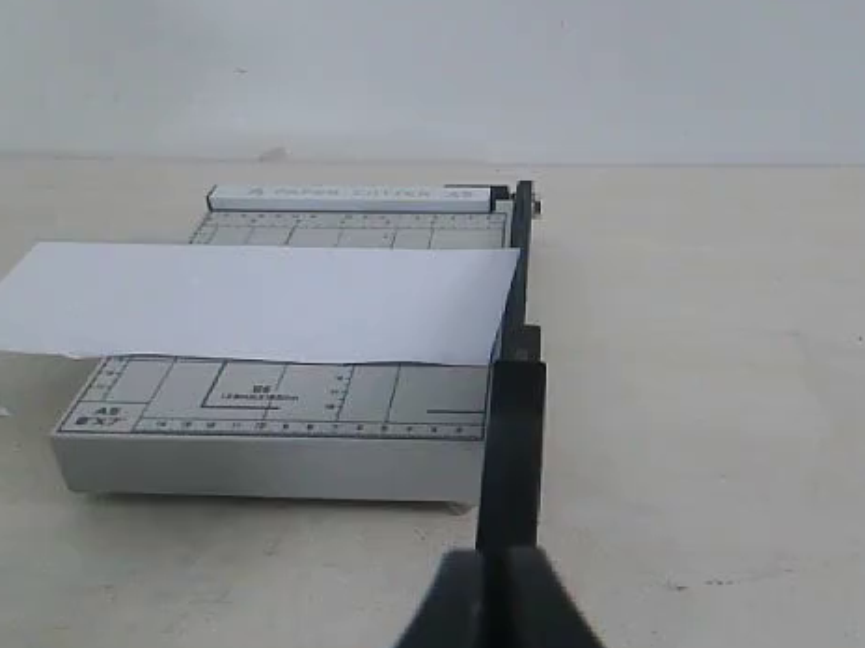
Q: Give me the side offset to the paper at (241,304), measured from the fingertips. Give it in cm. Digits only. Count right as positive.
A: -12.0
Q: How far ahead along the tool axis is the paper at (241,304) from the TCP, in cm? Digits only.
A: 32.9
